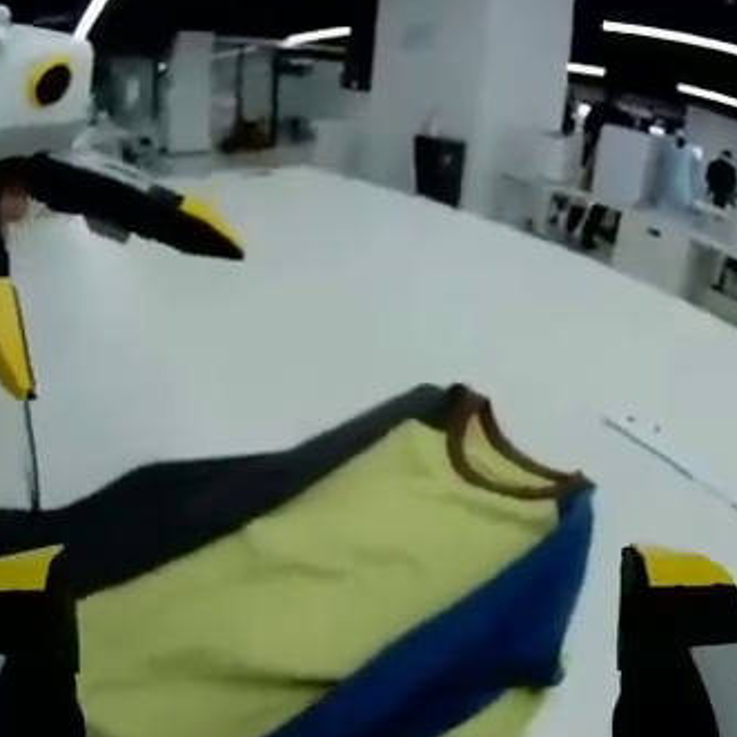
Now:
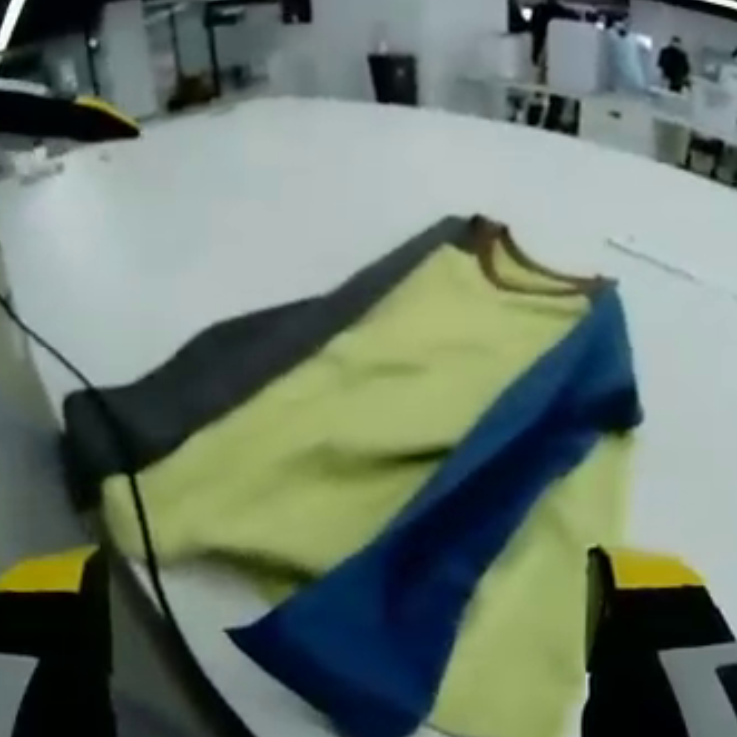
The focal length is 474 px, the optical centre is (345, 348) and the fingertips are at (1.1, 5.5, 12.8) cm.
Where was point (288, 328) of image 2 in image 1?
[217, 491]
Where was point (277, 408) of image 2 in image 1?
[172, 591]
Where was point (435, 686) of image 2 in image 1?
out of view
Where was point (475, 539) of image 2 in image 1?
out of view
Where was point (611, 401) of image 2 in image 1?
[532, 655]
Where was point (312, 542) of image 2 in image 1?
out of view
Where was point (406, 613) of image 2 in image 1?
out of view
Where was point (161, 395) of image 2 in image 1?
[77, 535]
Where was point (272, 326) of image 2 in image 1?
[208, 482]
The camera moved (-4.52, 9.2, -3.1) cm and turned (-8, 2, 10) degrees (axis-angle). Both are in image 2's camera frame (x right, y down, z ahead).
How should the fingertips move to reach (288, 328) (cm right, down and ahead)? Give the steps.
In image 1: (217, 491)
Lens distortion: too large to triangulate
Depth by eye ~ 35.6 cm
Right of the camera = (x - centre x) * depth / focal length = (288 - 345) * 35.6 / 474 = -4.3 cm
Down from the camera = (y - centre y) * depth / focal length = (328 - 348) * 35.6 / 474 = -1.5 cm
From the fingertips = (right, down, depth) - fingertips = (-4.3, -1.5, 35.6) - (1.1, 5.5, 12.8) = (-5.4, -7.0, 22.8) cm
Between the fingers? no
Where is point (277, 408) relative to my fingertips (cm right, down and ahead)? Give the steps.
In image 1: (172, 591)
Lens distortion: too large to triangulate
Depth by eye ~ 29.8 cm
Right of the camera ~ -4.4 cm
Down from the camera ~ 3.9 cm
From the fingertips = (right, down, depth) - fingertips = (-4.4, 3.9, 29.8) - (1.1, 5.5, 12.8) = (-5.5, -1.6, 17.0) cm
Between the fingers? no
